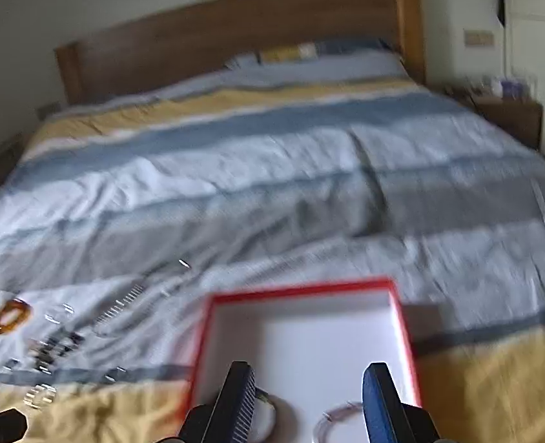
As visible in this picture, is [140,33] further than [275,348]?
Yes

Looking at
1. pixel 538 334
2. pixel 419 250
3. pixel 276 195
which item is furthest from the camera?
pixel 276 195

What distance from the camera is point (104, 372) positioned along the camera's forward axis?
1.347 feet

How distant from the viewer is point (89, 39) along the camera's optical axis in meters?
1.787

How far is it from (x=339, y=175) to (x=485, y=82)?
155.5 cm

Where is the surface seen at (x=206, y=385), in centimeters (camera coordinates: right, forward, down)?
(-6.8, 36.8, 16.0)

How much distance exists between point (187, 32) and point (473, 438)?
1962 millimetres

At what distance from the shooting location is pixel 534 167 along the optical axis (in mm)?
644

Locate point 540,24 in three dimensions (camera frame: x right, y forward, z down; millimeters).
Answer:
(1168, 1346, -951)

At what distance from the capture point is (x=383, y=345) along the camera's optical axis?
1.242 ft

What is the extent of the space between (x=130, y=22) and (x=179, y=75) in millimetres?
402

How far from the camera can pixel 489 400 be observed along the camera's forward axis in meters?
0.291

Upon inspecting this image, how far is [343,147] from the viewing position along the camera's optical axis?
877 millimetres

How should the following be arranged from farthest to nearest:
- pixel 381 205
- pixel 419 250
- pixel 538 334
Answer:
1. pixel 381 205
2. pixel 419 250
3. pixel 538 334

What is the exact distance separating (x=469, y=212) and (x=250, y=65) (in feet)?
4.645

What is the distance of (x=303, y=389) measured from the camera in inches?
14.03

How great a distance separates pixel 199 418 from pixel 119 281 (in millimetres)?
521

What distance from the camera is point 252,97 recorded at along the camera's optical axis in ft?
4.852

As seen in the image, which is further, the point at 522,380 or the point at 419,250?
the point at 419,250

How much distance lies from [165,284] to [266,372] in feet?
0.748

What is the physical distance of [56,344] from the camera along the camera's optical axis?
0.462 metres

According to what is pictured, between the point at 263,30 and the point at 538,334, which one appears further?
the point at 263,30

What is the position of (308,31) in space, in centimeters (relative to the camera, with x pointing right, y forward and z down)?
(15.4, 174.0, -91.0)
